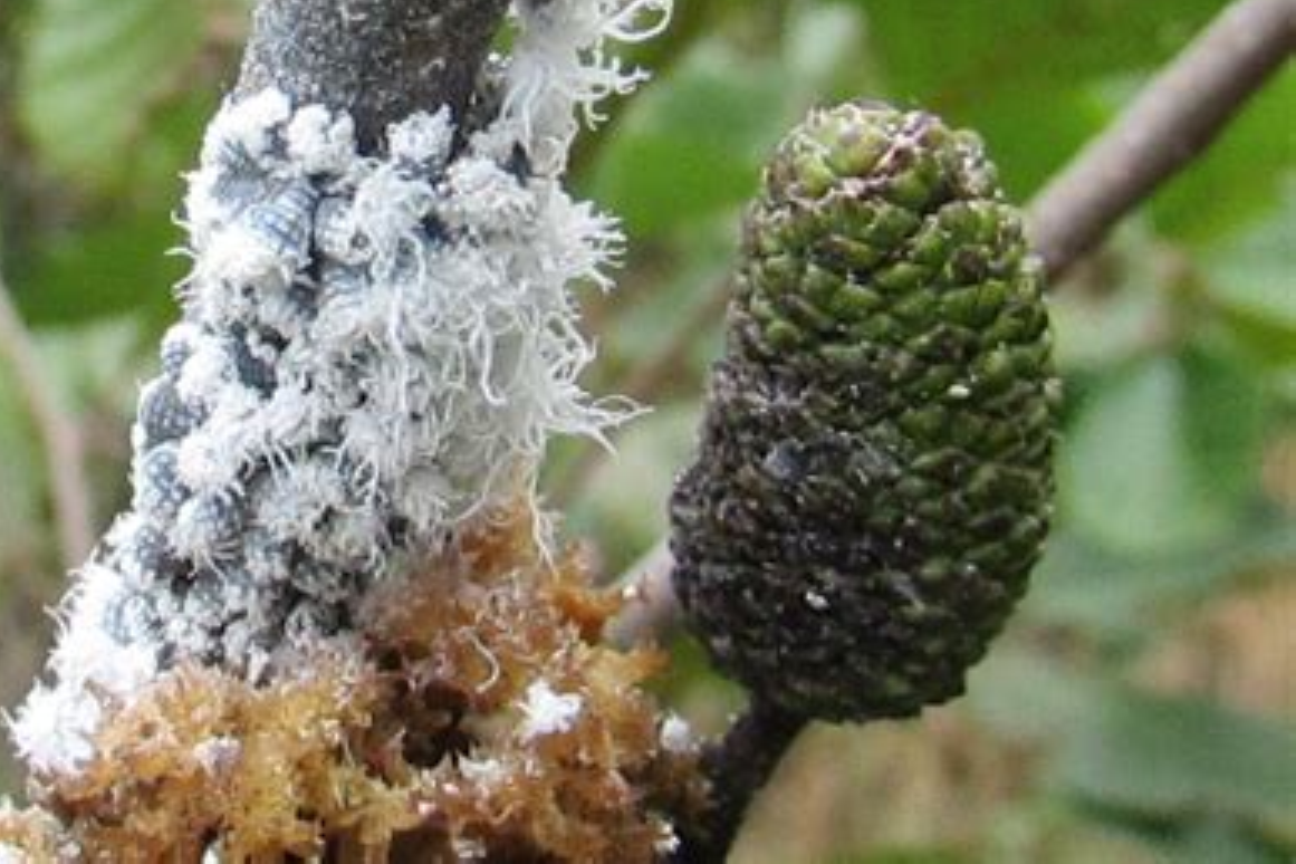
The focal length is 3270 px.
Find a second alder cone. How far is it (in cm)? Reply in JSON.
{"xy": [869, 426], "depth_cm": 9.2}
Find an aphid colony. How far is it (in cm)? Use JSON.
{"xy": [356, 336], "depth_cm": 9.1}
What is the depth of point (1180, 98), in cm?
12.1
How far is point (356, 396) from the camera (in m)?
0.09
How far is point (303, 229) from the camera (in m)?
0.09
